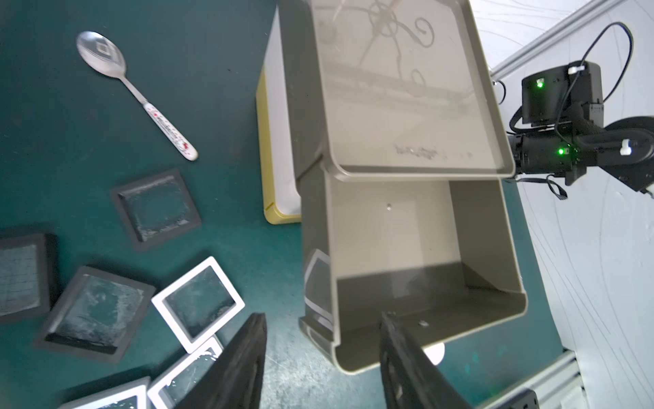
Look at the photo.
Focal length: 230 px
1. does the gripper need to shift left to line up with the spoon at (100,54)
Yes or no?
Yes.
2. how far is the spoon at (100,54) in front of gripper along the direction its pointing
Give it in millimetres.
About 245 mm.
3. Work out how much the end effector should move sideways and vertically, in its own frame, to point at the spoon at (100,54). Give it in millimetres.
Left 259 mm and up 108 mm.
